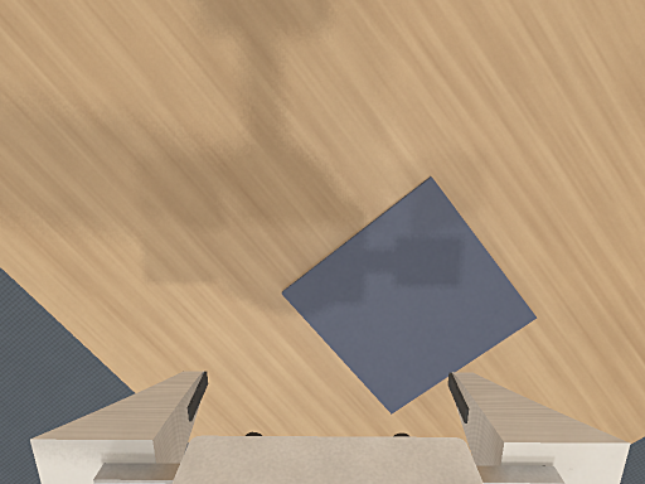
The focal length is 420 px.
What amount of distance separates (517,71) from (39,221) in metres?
0.245

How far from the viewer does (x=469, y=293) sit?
8.62 inches

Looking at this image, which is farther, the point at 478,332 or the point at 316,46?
the point at 478,332

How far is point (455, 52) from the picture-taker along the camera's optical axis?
18.9 cm

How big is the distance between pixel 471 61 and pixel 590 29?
5.3cm

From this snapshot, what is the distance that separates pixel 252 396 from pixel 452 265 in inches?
5.33

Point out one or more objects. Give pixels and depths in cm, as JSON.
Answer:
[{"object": "tile", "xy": [410, 298], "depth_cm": 22.0}]

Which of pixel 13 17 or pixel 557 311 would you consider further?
pixel 557 311

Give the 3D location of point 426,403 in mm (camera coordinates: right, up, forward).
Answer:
(60, -94, 242)

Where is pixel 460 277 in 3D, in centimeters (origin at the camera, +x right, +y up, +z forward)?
(7.2, -1.9, 21.7)

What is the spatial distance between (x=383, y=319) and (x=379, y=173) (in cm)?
7.8

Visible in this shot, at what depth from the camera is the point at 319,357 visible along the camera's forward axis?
234 mm

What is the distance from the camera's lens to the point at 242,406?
0.800 feet

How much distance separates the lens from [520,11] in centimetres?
18.4

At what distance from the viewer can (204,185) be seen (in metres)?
0.208

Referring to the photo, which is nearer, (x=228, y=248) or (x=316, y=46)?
(x=316, y=46)

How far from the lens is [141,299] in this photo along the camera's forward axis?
0.225 meters

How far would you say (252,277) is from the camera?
22.1 cm
